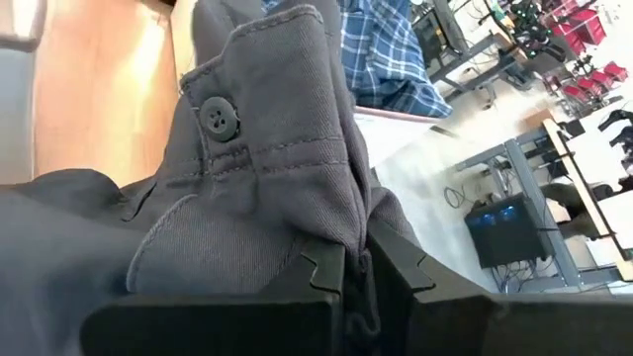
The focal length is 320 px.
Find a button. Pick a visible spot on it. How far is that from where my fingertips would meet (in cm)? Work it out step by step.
Where the fingertips would meet: at (346, 231), depth ≈ 10.9 cm
Button: at (220, 119), depth ≈ 10.7 cm
Forward = object depth − fingertip depth = 10.7 − 10.9 = -0.2 cm
Right of the fingertips ≈ -4.3 cm
Down from the fingertips ≈ -3.8 cm
Distance = √(forward² + right² + down²) = √((-0.2)² + (-4.3)² + (-3.8)²) = 5.7 cm
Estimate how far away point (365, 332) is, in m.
0.081
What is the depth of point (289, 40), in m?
0.092
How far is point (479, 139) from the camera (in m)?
3.999
